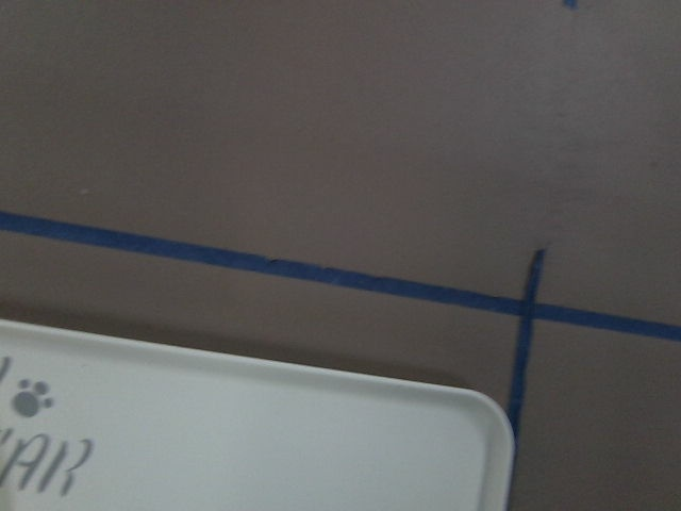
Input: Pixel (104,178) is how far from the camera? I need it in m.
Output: 0.280 m
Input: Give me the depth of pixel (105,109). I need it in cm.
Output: 28.4 cm
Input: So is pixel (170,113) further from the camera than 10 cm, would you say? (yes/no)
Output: yes
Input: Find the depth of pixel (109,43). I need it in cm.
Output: 28.8 cm
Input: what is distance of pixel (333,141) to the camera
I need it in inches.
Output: 12.0 in
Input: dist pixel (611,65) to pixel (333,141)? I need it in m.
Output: 0.204 m
